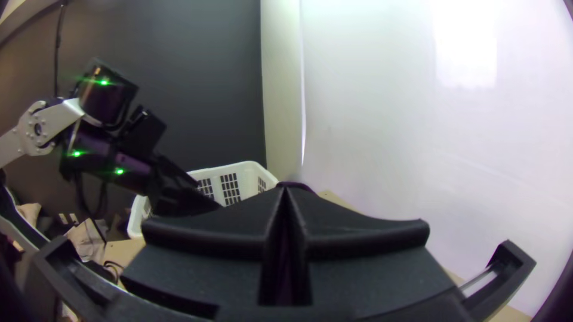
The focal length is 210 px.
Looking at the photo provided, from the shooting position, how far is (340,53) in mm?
707

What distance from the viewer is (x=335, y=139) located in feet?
2.670

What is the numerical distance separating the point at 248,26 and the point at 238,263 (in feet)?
5.043

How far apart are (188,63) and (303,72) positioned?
79.6 centimetres

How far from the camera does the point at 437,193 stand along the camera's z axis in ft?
1.420

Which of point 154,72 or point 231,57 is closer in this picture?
point 154,72

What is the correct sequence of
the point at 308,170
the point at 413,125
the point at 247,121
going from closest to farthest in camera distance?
the point at 413,125 < the point at 308,170 < the point at 247,121

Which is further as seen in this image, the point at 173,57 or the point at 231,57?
the point at 231,57

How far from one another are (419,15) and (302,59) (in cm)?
61.1

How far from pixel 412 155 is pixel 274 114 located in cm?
95.7

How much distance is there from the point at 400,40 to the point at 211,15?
123.6 cm

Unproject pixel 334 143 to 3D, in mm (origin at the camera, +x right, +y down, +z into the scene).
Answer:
(193, 27, 821)

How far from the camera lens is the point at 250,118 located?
1500 mm

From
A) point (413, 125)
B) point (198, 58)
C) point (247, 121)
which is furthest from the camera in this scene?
point (247, 121)

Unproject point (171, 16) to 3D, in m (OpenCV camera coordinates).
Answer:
(-0.785, -0.812, 1.050)

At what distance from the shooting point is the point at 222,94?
1.361 metres

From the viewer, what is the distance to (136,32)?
0.968m

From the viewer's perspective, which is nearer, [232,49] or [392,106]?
[392,106]

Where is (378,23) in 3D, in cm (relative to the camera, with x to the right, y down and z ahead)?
(28.6, -35.4, 52.4)

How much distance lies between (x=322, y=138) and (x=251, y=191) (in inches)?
16.17

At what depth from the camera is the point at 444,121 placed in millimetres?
403

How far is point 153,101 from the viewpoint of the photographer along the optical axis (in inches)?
45.29

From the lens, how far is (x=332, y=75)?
2.529 feet
